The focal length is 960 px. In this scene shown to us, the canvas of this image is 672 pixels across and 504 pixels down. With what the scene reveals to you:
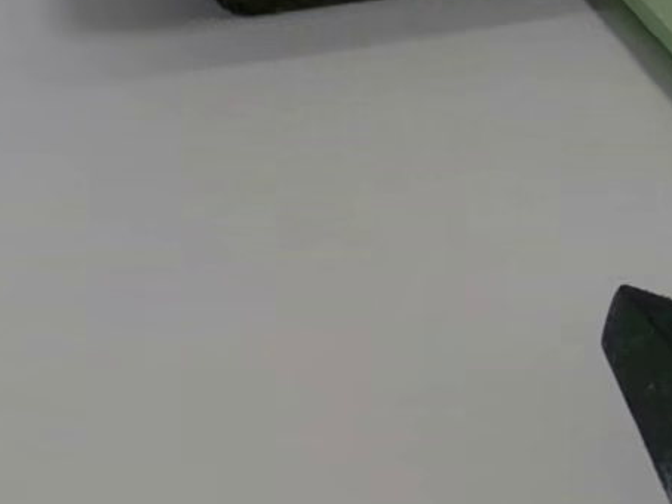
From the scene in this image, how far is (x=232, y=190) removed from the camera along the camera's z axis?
0.356 metres

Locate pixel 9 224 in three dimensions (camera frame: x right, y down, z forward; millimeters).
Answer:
(-122, -11, 347)

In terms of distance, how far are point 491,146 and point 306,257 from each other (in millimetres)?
91

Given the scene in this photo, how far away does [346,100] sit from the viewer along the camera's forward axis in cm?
40.7

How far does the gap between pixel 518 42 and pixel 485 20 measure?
0.087ft

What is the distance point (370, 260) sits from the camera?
31.8cm

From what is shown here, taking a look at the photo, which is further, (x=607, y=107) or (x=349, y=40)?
(x=349, y=40)

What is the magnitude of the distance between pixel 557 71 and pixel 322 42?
10.5cm

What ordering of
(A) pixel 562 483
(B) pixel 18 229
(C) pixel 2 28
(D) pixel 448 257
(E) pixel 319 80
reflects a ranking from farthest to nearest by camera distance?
(C) pixel 2 28 → (E) pixel 319 80 → (B) pixel 18 229 → (D) pixel 448 257 → (A) pixel 562 483

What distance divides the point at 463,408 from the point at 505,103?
0.553ft

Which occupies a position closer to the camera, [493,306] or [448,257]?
[493,306]

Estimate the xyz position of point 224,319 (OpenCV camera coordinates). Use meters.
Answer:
(-0.035, 0.021, 0.296)

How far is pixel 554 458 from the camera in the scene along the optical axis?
248 millimetres

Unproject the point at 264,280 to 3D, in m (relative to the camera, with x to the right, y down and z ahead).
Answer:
(-0.024, 0.010, 0.312)

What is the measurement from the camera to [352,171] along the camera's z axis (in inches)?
14.26

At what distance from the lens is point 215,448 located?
0.254 meters

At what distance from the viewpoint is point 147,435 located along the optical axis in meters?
0.259

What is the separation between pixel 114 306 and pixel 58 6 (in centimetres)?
27.1

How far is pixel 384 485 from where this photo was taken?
0.242 m

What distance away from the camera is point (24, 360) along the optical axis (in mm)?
285

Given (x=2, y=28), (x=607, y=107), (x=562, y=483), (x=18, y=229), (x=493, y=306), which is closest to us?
(x=562, y=483)

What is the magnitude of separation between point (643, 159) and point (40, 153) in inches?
9.02

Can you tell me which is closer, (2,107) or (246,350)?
(246,350)
